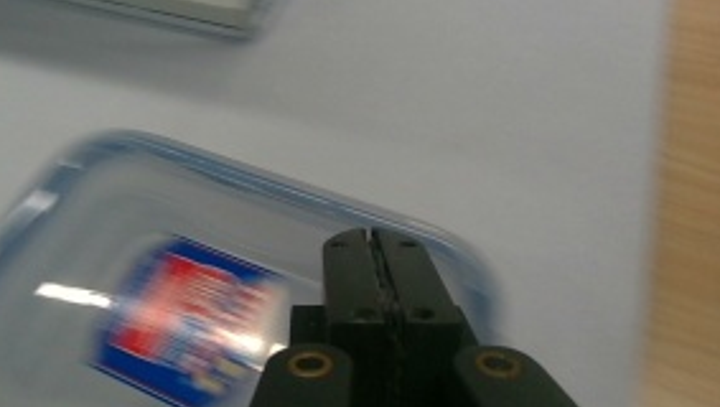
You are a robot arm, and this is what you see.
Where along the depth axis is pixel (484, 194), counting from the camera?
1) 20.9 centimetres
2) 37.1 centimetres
1

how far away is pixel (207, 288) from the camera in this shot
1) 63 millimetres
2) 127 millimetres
2

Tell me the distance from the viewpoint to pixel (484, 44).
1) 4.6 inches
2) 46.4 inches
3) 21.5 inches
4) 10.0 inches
4

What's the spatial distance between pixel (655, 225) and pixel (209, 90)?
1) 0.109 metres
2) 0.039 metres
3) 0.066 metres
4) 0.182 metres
4

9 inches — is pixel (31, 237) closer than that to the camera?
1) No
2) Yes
2

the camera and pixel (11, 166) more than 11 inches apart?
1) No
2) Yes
1

